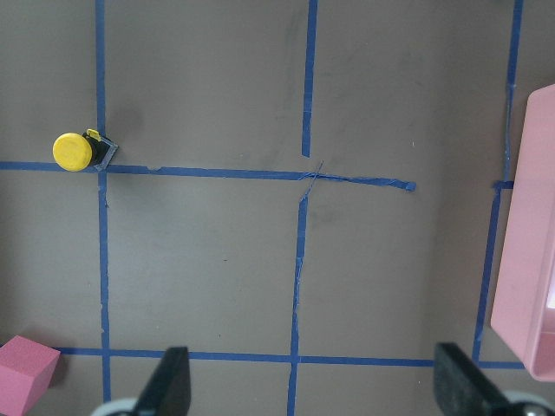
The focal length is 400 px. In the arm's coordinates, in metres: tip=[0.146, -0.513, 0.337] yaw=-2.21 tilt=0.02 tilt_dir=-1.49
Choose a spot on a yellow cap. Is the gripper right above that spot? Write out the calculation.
Yellow cap: pixel (72, 151)
Where the gripper would land: (287, 232)
Offset right in the image ≈ -0.213 m
Offset up in the image ≈ 0.100 m
Image right, in the arm's axes = (cos(yaw), sin(yaw)) = (cos(-2.21), sin(-2.21)) = (-0.597, -0.803)
Image up, in the arm's axes = (-sin(yaw), cos(yaw)) = (0.803, -0.597)
Move = offset right · image right + offset up · image up = -0.213 · (-0.597, -0.803) + 0.100 · (0.803, -0.597) = (0.207, 0.111) m
Goal = tip + move = (0.146, -0.513) + (0.207, 0.111) = (0.353, -0.402) m
Length of the move = √(0.207² + 0.111²) = 0.235 m
Lined up (within 0.02 m)? 0.235 ≥ 0.02, so no
